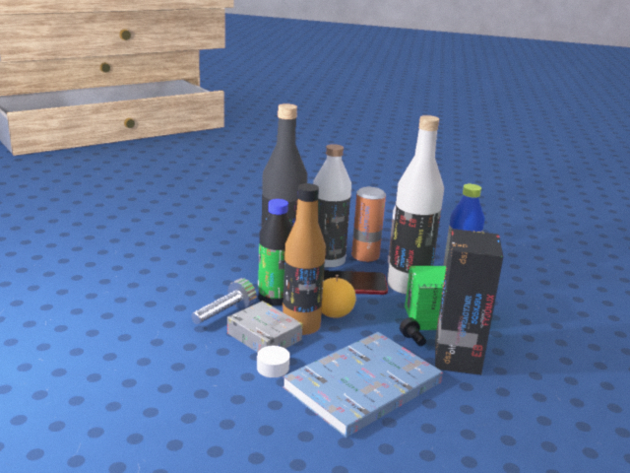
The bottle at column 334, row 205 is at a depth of 49 inches.
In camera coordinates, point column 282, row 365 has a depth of 38 inches.
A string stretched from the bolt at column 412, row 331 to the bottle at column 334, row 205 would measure 11 inches.
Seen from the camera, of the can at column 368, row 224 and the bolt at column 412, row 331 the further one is the can.
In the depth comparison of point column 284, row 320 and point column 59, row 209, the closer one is point column 284, row 320.
